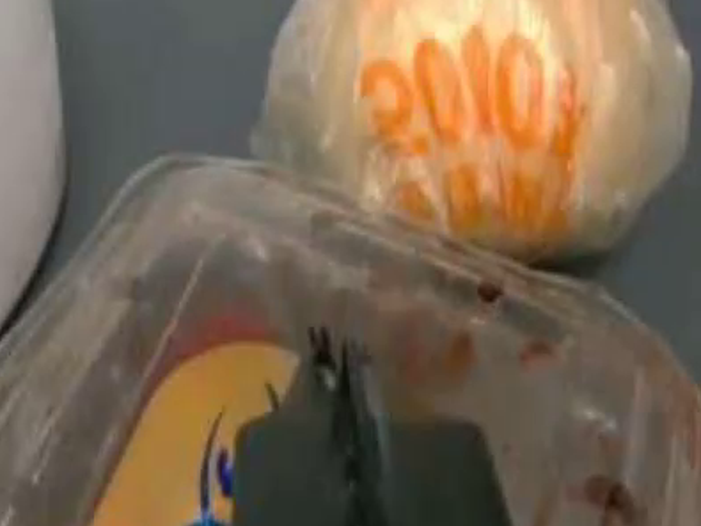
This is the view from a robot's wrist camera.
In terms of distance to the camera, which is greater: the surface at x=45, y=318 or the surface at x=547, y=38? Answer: Of the surface at x=45, y=318 and the surface at x=547, y=38, the camera is farther from the surface at x=45, y=318.
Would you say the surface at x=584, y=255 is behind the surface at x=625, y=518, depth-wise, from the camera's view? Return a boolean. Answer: true
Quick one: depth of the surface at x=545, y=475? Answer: From where the picture was taken, the surface at x=545, y=475 is about 160 millimetres away.
